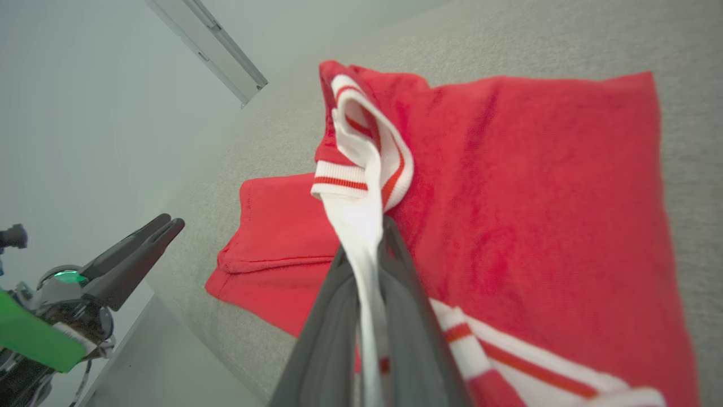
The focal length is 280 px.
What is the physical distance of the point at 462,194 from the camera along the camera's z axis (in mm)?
155

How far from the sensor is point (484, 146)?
15.6cm

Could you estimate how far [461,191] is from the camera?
0.508 ft

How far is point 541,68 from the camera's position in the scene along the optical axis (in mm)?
194

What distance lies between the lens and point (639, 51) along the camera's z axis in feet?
0.520

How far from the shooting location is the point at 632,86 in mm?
144

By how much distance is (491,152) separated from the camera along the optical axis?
153 mm
